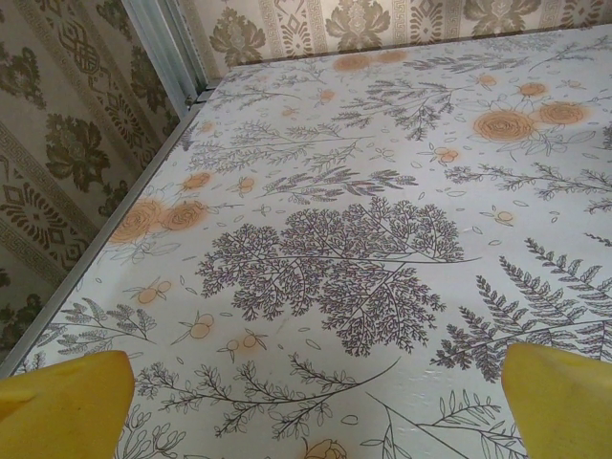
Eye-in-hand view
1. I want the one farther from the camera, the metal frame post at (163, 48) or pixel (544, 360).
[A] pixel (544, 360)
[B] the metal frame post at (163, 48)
[B]
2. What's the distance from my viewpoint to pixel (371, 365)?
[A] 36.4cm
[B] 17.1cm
[B]
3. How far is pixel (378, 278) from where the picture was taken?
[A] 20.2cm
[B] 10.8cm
[A]
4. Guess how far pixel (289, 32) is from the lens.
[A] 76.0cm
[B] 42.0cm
[B]
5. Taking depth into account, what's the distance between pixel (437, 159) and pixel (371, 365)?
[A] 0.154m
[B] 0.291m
[A]
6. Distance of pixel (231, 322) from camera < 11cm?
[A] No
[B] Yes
[A]
